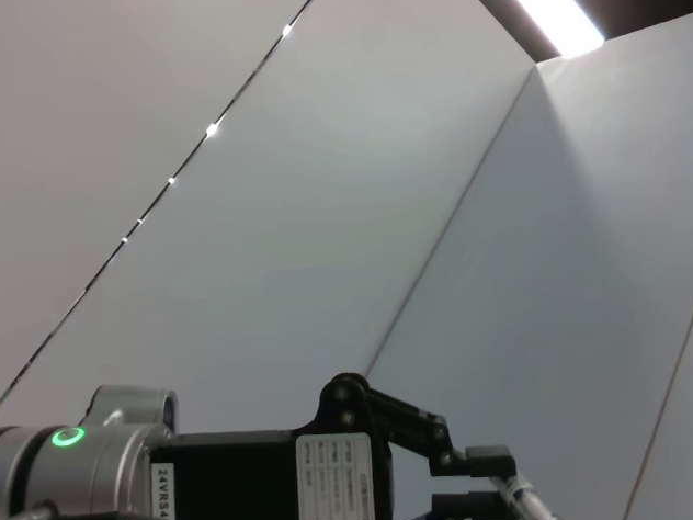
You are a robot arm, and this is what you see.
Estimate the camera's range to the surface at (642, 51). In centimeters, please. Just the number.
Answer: 92.3
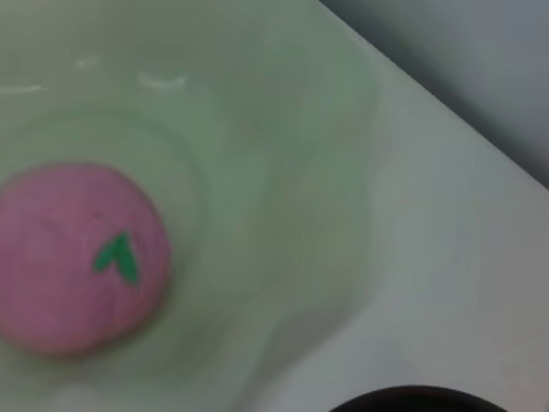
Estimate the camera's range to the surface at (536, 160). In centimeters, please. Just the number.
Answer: 40.2
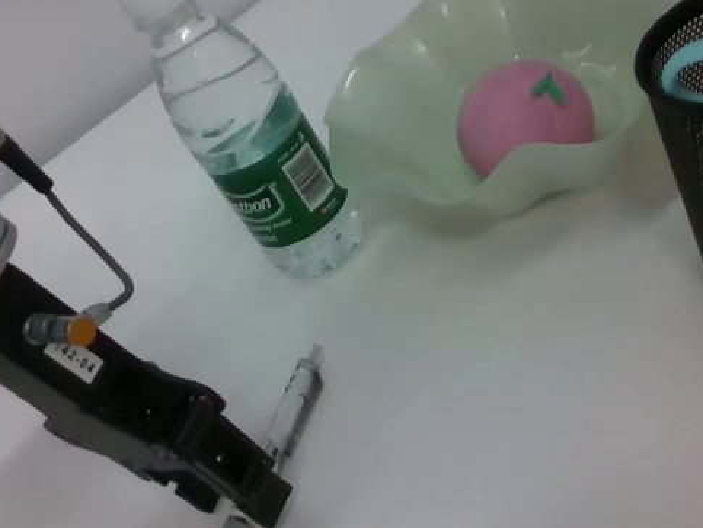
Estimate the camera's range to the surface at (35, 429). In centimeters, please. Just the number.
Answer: 50.4
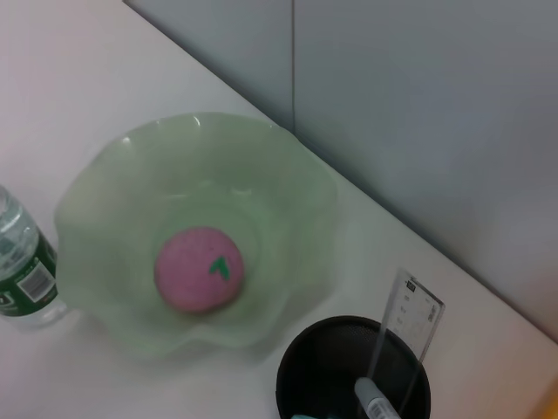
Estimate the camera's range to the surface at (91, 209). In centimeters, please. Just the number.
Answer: 42.1
